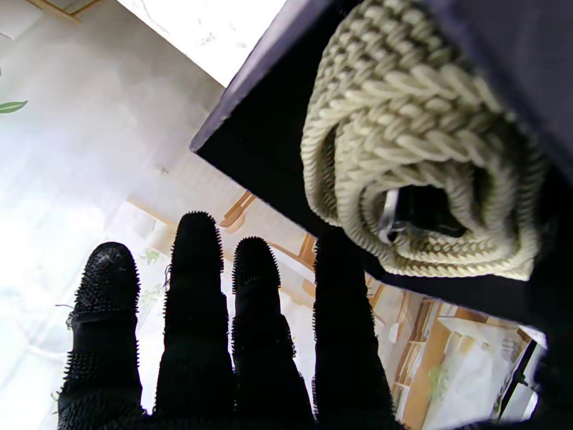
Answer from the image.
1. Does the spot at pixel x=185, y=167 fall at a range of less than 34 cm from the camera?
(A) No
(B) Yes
A
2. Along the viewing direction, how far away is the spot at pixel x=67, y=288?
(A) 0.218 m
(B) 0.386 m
B
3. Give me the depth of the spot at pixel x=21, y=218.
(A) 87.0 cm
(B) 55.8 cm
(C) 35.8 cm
C
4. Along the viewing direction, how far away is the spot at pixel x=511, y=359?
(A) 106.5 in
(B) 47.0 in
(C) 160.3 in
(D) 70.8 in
B
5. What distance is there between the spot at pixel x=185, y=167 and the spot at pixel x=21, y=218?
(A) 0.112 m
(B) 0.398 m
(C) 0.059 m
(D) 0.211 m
D
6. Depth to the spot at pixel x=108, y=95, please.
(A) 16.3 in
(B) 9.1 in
A
